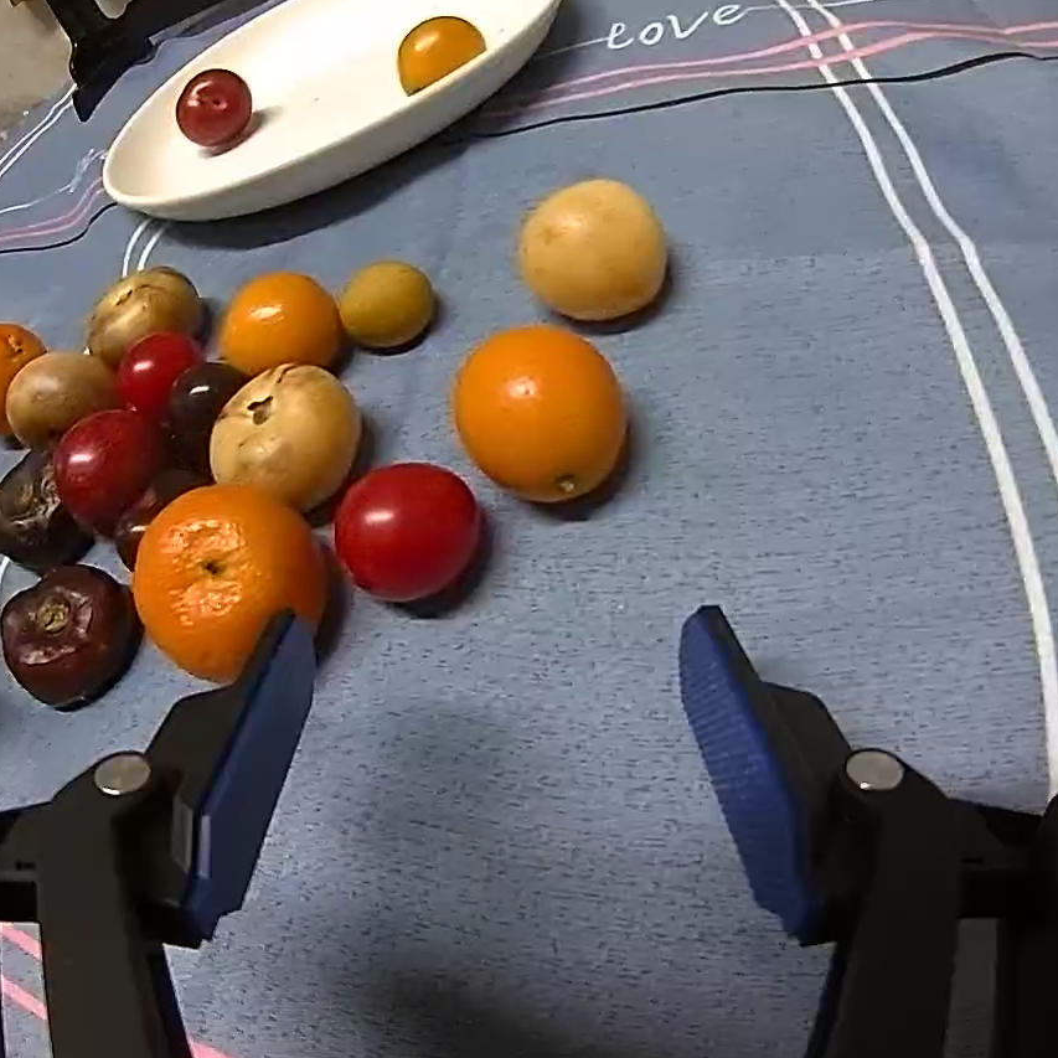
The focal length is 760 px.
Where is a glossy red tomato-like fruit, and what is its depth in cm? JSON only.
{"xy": [408, 530], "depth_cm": 15.5}
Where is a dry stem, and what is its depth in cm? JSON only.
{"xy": [65, 633], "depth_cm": 17.5}
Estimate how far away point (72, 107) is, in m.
0.593
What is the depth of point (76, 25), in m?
0.560
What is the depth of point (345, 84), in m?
0.366
